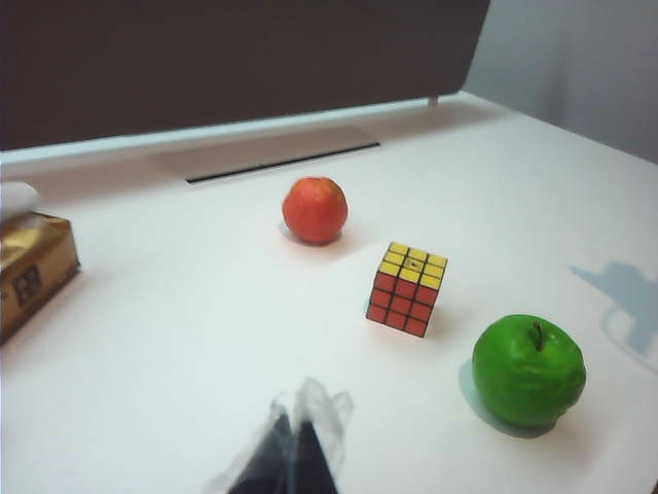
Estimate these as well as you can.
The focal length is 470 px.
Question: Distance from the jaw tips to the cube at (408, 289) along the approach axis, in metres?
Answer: 0.278 m

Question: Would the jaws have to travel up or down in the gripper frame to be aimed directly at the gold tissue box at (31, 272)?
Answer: down

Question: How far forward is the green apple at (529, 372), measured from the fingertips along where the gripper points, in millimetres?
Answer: 183 mm

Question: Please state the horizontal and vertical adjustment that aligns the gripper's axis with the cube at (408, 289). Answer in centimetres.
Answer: right by 6.9 cm, then down by 15.2 cm

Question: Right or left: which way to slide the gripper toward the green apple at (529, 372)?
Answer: right

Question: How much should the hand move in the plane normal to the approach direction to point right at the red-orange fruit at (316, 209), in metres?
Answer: left by 0.018 m, then down by 0.126 m

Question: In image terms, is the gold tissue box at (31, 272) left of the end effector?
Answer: yes

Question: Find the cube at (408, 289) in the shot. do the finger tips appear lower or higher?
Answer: lower

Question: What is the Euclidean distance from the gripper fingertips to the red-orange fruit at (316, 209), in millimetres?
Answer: 413 mm

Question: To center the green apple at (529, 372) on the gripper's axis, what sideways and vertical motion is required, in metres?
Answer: right by 0.142 m, then down by 0.156 m

